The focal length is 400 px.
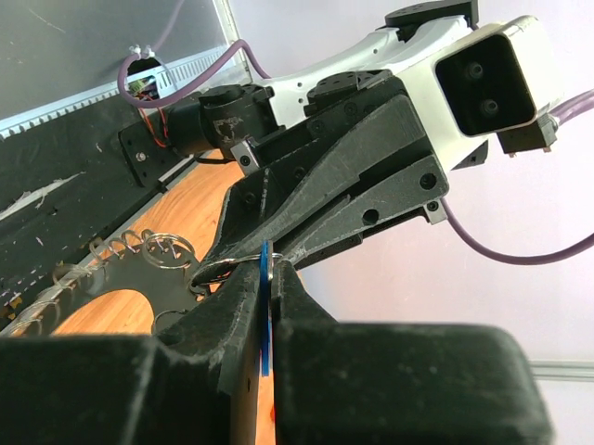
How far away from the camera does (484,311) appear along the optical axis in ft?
2.960

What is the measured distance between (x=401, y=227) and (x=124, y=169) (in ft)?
1.925

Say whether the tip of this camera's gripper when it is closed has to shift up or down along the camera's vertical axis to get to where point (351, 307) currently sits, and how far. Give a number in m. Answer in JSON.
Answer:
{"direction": "down", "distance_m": 0.193}

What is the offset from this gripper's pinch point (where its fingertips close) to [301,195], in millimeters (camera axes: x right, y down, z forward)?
(12, -28, 17)

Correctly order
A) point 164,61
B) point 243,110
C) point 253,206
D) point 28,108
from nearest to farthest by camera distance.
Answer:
point 253,206 < point 28,108 < point 243,110 < point 164,61

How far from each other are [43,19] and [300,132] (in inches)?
12.48

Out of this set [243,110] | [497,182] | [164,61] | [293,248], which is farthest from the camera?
[497,182]

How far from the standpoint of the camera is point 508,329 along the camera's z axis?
2.993 feet

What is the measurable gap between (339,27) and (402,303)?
61.7 centimetres

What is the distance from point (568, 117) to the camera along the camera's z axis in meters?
0.190

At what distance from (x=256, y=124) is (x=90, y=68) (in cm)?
18.4

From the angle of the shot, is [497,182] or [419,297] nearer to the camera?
[497,182]

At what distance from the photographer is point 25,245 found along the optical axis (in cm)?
32.8

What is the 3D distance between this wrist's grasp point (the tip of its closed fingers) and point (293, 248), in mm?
16

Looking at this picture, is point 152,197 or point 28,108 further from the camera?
point 152,197

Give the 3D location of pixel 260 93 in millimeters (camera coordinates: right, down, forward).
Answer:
(-41, -144, 441)

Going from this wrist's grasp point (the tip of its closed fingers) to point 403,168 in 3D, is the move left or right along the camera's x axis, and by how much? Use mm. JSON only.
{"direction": "right", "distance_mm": 60}

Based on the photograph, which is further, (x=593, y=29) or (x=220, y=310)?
(x=593, y=29)

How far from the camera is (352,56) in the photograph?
0.481m

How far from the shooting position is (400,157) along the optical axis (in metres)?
0.187

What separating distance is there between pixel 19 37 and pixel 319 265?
2.406ft

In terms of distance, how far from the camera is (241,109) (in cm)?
43.9

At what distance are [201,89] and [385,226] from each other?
0.469 m

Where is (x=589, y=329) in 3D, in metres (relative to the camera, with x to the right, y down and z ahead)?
(0.622, 0.228, 0.859)

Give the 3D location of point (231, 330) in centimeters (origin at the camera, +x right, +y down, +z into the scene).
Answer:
(-1.3, 2.2, 8.2)

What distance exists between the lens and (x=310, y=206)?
6.56 inches

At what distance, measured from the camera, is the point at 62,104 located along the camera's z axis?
14.71 inches
